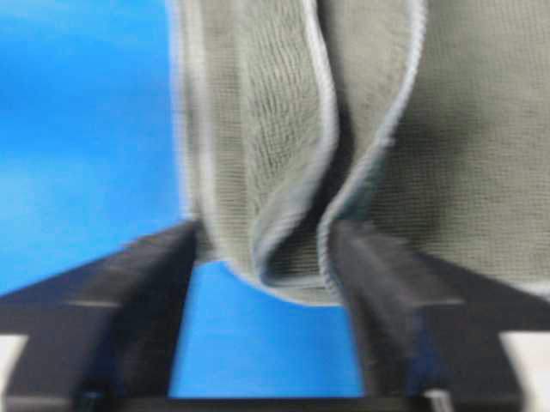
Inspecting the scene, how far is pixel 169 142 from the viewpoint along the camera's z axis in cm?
22.5

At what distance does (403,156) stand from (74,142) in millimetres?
132

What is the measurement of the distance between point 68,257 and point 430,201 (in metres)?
0.145

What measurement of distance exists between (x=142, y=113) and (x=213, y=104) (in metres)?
0.035

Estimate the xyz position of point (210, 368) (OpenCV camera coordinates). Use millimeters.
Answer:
(-24, 61, 221)

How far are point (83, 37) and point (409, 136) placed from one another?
139 millimetres

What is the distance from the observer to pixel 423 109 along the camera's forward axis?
0.211 metres

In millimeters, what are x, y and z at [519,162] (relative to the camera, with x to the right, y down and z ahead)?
(92, -19, 207)

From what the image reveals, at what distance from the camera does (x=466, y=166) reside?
207mm

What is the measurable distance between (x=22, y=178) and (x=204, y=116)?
83mm

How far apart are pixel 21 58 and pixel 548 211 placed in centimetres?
21.8

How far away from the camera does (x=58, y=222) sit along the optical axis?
9.01 inches

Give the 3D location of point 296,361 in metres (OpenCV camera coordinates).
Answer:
(0.009, 0.057, 0.215)

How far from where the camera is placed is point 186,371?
22.2cm

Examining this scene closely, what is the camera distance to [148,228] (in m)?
0.224

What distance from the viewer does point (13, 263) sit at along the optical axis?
22.9cm

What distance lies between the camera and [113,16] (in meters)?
0.231

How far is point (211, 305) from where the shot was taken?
0.222m
